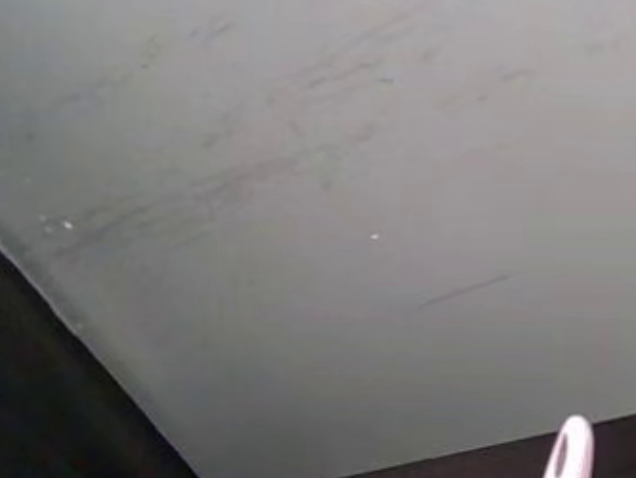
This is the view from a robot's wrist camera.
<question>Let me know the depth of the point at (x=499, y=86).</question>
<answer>About 25 inches</answer>
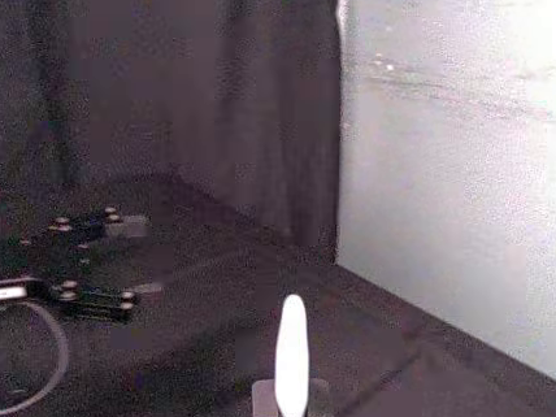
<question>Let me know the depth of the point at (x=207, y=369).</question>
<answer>About 18 inches</answer>
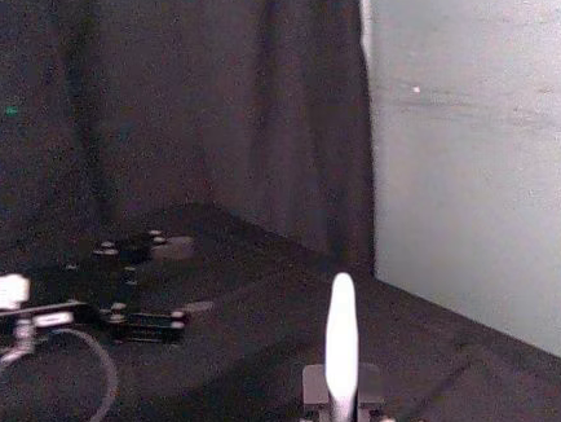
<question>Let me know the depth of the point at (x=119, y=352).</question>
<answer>About 20 inches</answer>
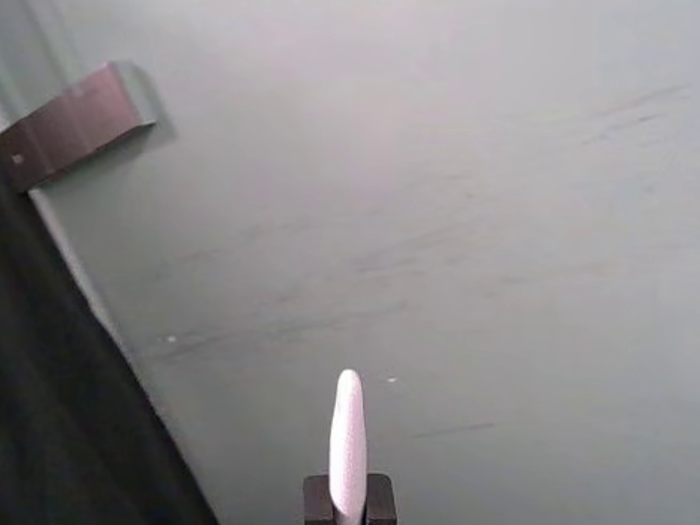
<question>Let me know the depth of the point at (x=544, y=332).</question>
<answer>About 28 inches</answer>
